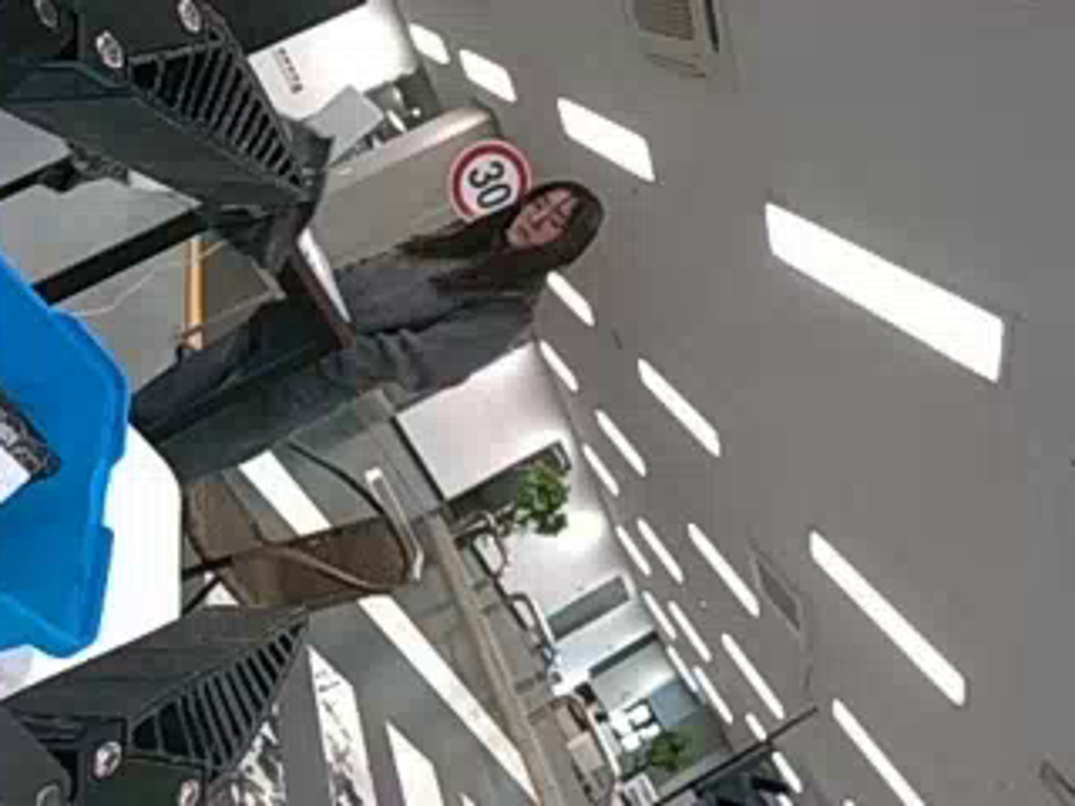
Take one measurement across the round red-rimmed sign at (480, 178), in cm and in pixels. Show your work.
True size ≈ 43.5 cm
Edge pixels: (452, 191), (526, 159)
Apparent size = √((526 − 452)² + (191 − 159)²) = 81 px
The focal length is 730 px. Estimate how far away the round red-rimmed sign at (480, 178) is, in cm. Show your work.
Depth = focal length × true size / apparent size = 730 × 43.5 / 81 = 392.0 cm
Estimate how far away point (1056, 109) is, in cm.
188.1
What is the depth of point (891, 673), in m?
4.334
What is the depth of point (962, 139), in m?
2.189
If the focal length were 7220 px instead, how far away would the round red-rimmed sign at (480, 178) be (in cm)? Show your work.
Depth = focal length × true size / apparent size = 7220 × 43.5 / 81 = 3877.4 cm
